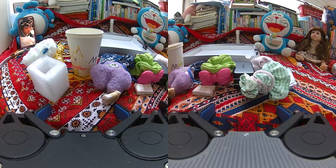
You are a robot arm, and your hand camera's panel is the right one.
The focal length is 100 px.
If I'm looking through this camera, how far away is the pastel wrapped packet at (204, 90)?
16.9 cm

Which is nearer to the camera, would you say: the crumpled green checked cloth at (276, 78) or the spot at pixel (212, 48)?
the crumpled green checked cloth at (276, 78)

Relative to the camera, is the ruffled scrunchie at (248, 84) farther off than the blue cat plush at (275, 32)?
no

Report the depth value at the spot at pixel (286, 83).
17.6 cm

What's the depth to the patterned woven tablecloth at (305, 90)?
21.5 cm

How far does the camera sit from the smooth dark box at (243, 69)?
19.8 cm

